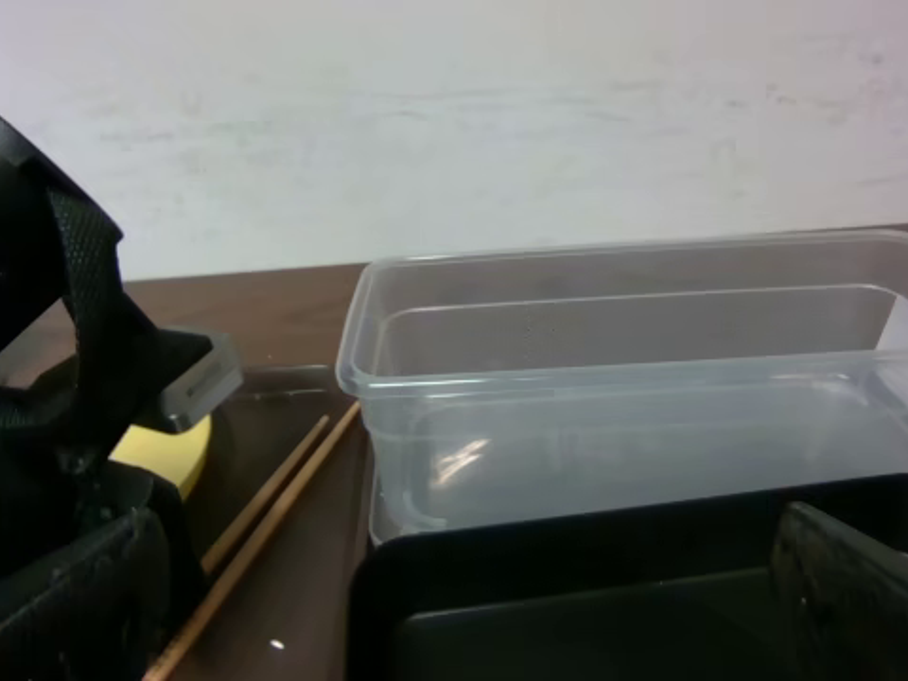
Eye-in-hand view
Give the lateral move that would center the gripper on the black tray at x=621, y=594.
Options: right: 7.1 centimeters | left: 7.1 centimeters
right: 7.1 centimeters
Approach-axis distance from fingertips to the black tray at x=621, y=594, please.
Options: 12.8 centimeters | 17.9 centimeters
12.8 centimeters
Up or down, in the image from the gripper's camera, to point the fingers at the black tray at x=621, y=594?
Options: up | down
down
